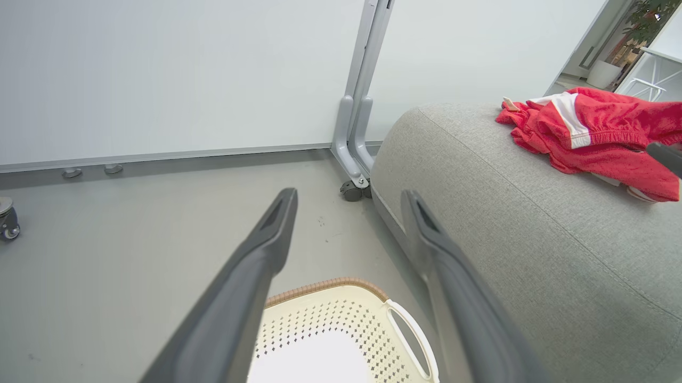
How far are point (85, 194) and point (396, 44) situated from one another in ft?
2.797

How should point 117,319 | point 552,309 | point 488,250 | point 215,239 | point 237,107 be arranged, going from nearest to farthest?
point 552,309, point 488,250, point 117,319, point 215,239, point 237,107

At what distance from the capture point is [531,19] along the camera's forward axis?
2.747ft

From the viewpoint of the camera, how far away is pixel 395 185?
55.9 centimetres

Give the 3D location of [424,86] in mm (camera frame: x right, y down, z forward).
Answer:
(270, -313, 838)

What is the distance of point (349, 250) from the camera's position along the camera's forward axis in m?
0.626

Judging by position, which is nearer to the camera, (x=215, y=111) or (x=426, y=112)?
(x=426, y=112)

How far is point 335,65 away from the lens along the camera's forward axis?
67.2 cm

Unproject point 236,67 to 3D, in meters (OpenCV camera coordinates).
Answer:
(-0.231, -0.260, 0.575)

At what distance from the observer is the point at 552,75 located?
1080 millimetres

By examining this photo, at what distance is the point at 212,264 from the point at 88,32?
18.89 inches

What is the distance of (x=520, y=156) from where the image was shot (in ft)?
1.330

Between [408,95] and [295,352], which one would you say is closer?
[295,352]

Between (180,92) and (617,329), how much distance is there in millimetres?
805

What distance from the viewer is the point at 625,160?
1.090 ft

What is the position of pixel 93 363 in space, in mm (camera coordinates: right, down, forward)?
(-374, 273, 367)

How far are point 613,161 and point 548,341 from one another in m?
0.257

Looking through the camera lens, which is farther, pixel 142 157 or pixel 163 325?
pixel 142 157

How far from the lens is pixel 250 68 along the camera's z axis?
59.0 centimetres

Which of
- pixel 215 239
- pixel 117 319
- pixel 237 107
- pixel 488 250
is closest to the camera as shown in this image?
pixel 488 250

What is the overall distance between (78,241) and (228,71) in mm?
465

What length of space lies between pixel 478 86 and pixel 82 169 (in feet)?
4.050

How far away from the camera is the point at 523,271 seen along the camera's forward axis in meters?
0.342
